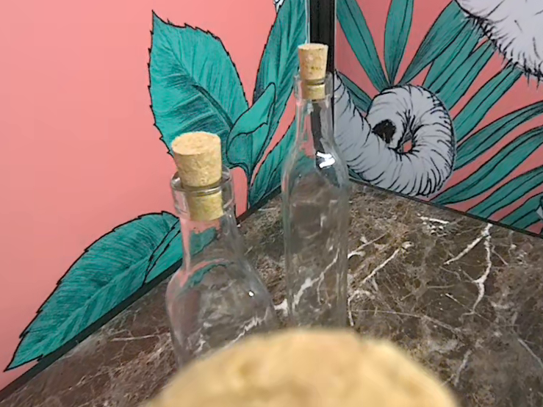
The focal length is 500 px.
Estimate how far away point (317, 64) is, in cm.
36.0
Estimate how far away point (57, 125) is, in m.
0.476
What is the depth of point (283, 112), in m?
0.781
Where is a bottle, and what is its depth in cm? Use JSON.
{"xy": [312, 175], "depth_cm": 38.7}
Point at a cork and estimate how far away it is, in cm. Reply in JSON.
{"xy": [195, 147], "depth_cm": 22.8}
